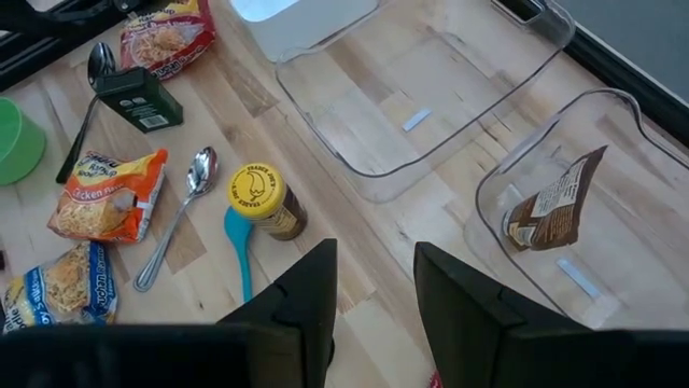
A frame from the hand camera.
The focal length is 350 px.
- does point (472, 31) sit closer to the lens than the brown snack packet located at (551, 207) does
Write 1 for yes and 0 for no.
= 0
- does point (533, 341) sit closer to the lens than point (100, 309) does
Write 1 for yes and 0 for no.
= 1
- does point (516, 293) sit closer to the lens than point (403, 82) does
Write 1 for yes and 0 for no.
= 1
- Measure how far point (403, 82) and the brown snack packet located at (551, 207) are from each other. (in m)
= 0.239
